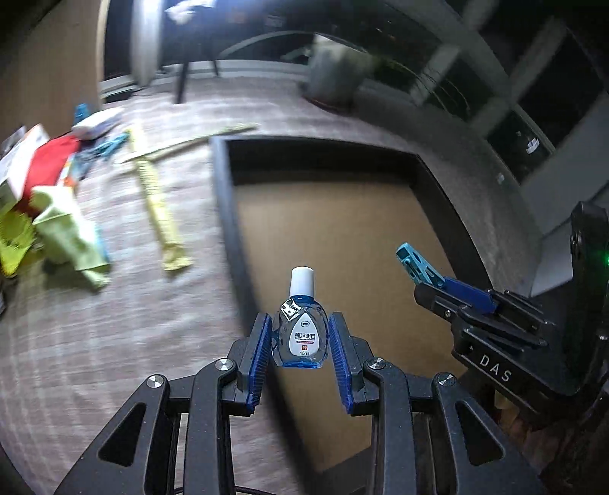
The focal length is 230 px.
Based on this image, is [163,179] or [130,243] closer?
[130,243]

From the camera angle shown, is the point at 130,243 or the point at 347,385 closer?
the point at 347,385

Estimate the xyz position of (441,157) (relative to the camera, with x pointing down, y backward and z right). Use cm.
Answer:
(-27.0, -50.8, 37.7)

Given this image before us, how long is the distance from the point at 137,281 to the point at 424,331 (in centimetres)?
31.3

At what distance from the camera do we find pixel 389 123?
19.18 inches

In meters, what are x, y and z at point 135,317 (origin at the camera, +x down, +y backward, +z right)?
(0.052, -0.163, -0.146)

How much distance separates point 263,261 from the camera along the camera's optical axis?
0.734ft

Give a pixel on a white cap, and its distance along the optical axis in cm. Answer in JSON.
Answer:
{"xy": [302, 281], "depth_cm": 12.4}

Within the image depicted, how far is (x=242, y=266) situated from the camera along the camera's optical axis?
16.8 cm

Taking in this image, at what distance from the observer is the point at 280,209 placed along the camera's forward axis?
0.258 m

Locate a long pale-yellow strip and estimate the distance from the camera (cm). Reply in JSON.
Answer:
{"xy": [154, 198], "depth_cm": 21.7}

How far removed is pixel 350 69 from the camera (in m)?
0.300

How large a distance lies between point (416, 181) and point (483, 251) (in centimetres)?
21.6

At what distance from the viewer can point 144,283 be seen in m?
0.178

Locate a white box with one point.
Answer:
(23, 160)

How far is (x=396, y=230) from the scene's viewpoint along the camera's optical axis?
0.301 meters

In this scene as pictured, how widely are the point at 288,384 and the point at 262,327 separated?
110mm

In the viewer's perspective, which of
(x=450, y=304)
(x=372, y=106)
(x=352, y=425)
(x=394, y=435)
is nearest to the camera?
(x=394, y=435)

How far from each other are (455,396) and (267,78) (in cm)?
60.4

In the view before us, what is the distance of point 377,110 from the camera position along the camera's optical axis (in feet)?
1.667
